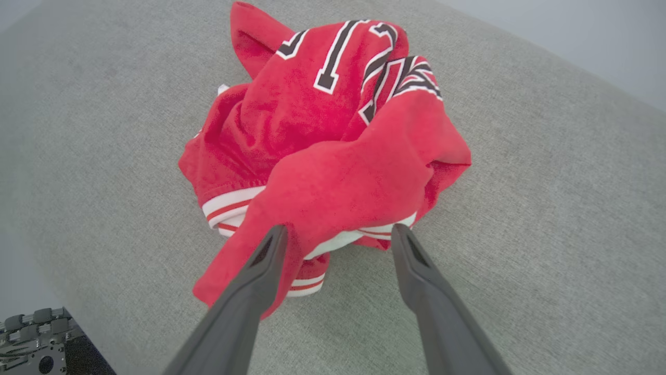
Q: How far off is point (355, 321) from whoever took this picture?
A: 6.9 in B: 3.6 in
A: A: 6.9 in
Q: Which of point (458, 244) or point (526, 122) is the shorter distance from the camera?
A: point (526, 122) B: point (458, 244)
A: B: point (458, 244)
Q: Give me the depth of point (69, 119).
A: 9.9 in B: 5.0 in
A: A: 9.9 in
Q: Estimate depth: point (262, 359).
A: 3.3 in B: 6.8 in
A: B: 6.8 in
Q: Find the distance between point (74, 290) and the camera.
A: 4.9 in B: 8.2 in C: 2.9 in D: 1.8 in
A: B: 8.2 in
